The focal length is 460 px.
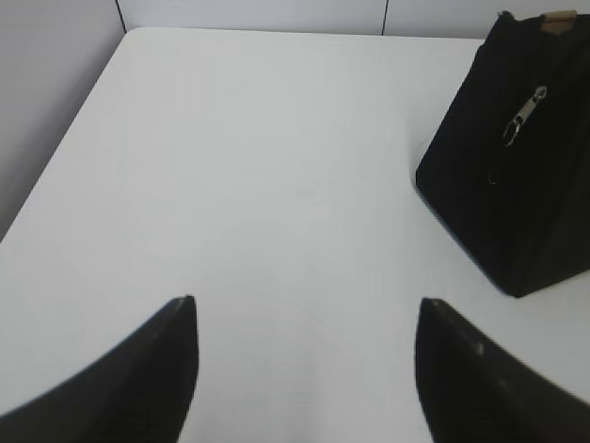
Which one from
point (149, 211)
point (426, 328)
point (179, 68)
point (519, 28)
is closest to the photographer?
point (426, 328)

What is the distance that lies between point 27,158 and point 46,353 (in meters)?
0.238

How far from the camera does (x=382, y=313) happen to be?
0.343m

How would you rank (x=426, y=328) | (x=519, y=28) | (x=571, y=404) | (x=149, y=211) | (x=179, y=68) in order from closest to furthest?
1. (x=571, y=404)
2. (x=426, y=328)
3. (x=519, y=28)
4. (x=149, y=211)
5. (x=179, y=68)

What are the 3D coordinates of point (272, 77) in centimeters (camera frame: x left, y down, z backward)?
(2.7, -17.5, -55.9)

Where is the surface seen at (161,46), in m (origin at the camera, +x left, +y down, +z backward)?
(0.174, -0.228, -0.602)

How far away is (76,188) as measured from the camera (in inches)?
16.56

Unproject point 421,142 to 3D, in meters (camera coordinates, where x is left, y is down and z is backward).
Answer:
(-0.132, -0.082, -0.481)

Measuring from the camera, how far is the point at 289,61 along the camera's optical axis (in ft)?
1.917

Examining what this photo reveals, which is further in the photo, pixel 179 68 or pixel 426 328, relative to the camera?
pixel 179 68

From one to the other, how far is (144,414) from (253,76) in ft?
1.695

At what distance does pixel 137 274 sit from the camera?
1.182 feet

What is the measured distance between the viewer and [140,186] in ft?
1.396

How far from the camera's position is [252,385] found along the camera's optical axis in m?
0.305

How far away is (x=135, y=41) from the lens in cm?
60.8

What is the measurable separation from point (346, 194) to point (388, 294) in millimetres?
111

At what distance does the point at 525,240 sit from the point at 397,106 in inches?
9.66

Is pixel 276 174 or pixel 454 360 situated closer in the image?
pixel 454 360

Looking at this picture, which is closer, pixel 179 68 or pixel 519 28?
pixel 519 28

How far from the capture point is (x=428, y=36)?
0.645 metres

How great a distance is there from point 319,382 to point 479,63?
24.2 centimetres

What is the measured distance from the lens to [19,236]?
38.3cm

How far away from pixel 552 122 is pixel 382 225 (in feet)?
0.512
